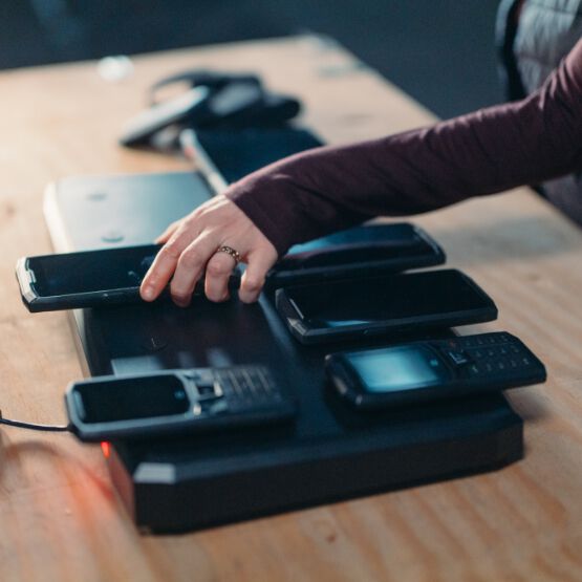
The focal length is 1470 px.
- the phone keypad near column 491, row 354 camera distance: 86.6cm
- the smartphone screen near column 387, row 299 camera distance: 94.4cm
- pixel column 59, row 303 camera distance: 91.8cm
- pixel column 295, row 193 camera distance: 101.5cm
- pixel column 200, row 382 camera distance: 82.5cm
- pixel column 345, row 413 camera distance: 82.9cm
